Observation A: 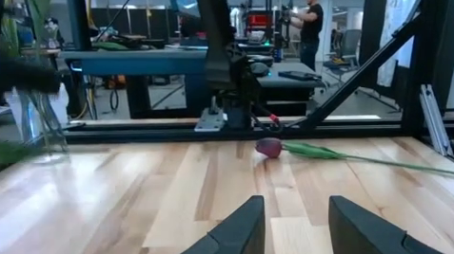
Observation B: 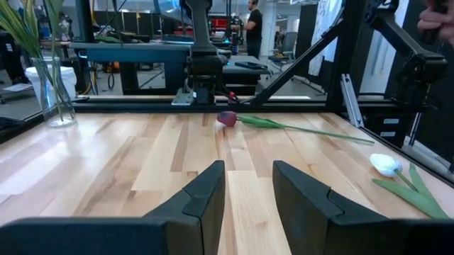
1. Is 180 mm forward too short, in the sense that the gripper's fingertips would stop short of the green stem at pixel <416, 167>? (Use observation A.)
yes
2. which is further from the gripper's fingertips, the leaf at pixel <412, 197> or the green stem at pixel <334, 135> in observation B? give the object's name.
green stem
